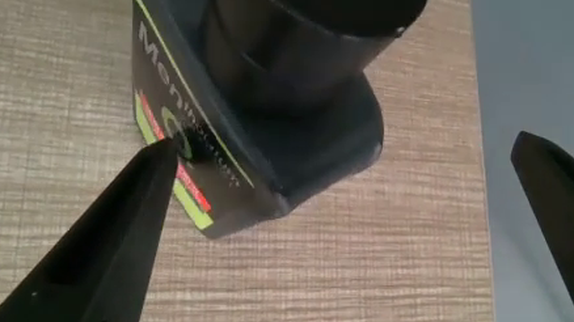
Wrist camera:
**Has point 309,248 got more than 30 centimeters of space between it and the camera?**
No

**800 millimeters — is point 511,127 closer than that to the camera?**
No

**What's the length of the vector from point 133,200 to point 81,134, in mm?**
91 millimeters

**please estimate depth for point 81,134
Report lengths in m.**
Approximately 0.173 meters.

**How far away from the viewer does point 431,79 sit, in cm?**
It's about 22.7 centimeters away.

